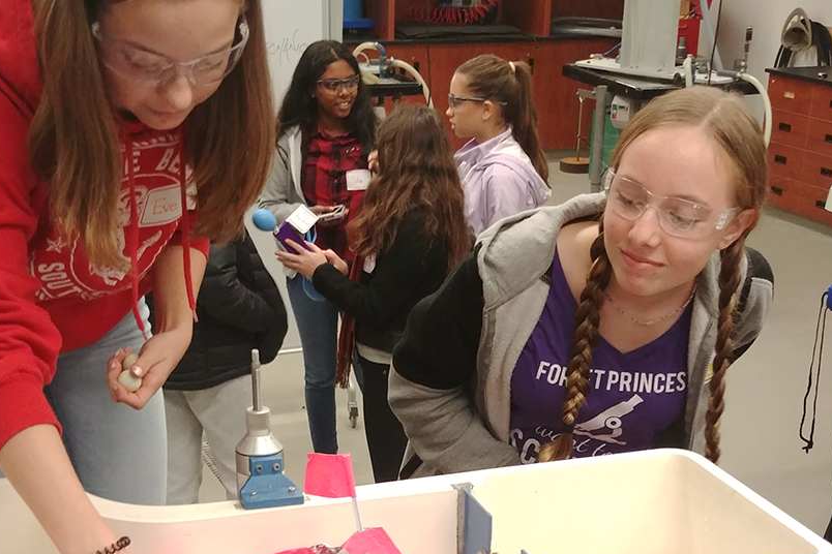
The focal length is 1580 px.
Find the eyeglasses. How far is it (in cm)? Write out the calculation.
Pixel: (166, 65)
Edge pixels: (102, 60), (239, 60)
Apparent size = 239 - 102 = 137 px
Physical size ≈ 14.6 cm
Distance = focal length · physical size / apparent size = 1580 · 14.6 / 137 = 168.4 cm
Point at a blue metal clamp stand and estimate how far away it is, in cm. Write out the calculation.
Pixel: (262, 457)
Edge pixels: (254, 350), (269, 506)
Apparent size = √((269 - 254)² + (506 - 350)²) = 157 px
Physical size ≈ 17.4 cm
Distance = focal length · physical size / apparent size = 1580 · 17.4 / 157 = 175.1 cm
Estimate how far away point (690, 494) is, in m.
1.87
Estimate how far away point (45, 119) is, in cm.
166.1
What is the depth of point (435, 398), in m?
2.12
